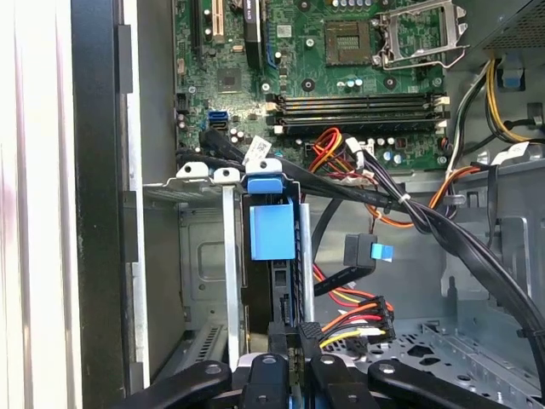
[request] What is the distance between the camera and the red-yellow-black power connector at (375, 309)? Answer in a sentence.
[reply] It's about 0.190 m away.
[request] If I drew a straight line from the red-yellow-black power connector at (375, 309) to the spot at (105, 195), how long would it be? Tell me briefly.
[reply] roughly 0.152 m
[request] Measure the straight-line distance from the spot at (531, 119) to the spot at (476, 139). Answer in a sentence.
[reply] It comes to 0.055 m.
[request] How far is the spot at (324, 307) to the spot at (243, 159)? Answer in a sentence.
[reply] My estimate is 0.167 m.
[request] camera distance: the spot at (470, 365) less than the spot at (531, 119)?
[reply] yep
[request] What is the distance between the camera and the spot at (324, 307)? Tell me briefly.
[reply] Approximately 0.320 m.
